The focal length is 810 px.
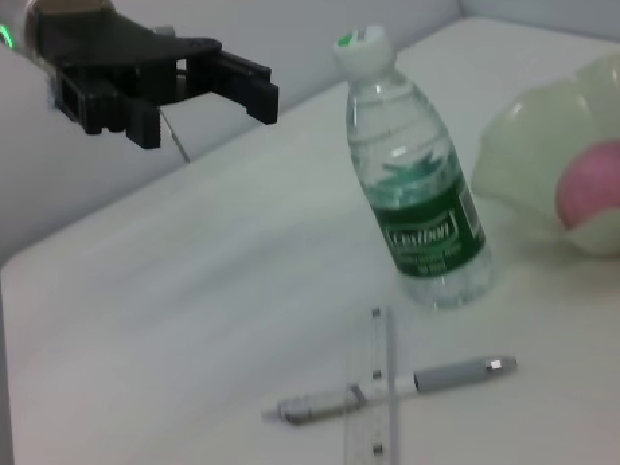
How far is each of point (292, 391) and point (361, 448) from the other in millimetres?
74

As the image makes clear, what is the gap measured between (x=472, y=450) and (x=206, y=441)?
0.165 meters

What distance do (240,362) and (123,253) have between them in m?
0.259

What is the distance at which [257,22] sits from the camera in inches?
34.80

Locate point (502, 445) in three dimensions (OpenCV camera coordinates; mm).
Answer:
(93, 103, 397)

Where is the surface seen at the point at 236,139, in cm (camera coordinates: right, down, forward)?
(-8.2, -10.4, 90.4)

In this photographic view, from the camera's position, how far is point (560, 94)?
1.885 feet

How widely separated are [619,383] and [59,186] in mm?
639

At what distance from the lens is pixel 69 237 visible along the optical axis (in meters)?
0.839

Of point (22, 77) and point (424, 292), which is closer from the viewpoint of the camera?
point (424, 292)

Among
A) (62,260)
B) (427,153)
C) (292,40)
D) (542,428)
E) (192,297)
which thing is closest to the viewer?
(542,428)

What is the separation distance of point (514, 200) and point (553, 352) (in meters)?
0.104

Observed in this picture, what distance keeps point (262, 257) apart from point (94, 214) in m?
0.292

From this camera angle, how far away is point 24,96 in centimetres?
82.8

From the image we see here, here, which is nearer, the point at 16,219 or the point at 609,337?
the point at 609,337

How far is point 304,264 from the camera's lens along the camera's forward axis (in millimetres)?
614

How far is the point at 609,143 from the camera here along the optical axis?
0.477 m

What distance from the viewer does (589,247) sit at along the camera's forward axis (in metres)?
0.464

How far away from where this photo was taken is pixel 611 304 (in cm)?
44.7

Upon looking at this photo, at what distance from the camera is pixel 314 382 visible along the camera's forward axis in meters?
0.494

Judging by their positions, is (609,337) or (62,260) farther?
(62,260)

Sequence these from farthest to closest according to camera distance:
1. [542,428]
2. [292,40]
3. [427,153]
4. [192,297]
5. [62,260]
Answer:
1. [292,40]
2. [62,260]
3. [192,297]
4. [427,153]
5. [542,428]

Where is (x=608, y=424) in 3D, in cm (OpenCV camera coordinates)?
(14.0, 9.0, 38.2)
